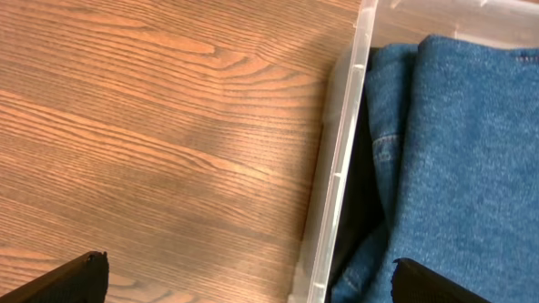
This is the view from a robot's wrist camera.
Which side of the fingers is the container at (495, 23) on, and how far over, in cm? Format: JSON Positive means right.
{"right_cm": 20.5}

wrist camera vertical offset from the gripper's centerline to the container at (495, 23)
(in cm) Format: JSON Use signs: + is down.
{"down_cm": -7.1}

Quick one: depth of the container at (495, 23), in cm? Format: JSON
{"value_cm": 24.3}

